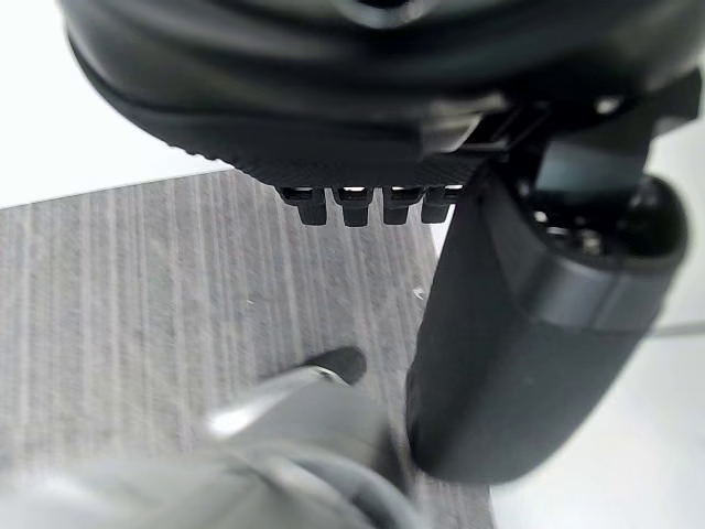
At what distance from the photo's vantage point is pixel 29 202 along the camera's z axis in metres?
0.633

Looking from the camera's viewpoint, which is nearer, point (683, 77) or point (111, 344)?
point (683, 77)

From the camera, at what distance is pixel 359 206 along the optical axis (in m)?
0.118

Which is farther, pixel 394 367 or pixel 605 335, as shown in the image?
pixel 394 367

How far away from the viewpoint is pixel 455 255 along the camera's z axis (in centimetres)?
6.3

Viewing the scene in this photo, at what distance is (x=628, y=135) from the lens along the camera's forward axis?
4.4 centimetres

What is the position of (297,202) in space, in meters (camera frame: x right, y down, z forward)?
(-0.024, -0.026, 0.108)

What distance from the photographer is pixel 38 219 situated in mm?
626

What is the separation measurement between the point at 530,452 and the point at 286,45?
0.079 m

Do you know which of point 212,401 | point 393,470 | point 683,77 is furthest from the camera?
point 212,401

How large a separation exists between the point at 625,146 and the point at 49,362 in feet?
2.684

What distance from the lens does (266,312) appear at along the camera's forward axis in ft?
1.923

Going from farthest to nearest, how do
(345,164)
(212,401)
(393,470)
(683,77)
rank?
1. (212,401)
2. (393,470)
3. (345,164)
4. (683,77)

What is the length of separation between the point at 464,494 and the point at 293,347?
36.5 cm

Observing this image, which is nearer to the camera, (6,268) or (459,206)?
(459,206)

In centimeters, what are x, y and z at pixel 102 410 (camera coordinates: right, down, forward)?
(-45.7, 22.2, 55.9)

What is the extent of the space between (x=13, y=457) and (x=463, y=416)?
2.792 feet

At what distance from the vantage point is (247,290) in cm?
59.5

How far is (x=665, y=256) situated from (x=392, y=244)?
1.852 ft

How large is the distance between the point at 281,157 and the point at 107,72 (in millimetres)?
27

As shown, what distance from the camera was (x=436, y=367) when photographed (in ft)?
0.233

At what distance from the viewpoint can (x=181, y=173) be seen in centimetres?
63.1

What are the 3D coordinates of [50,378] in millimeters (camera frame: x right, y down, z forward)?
(-562, 172, 569)
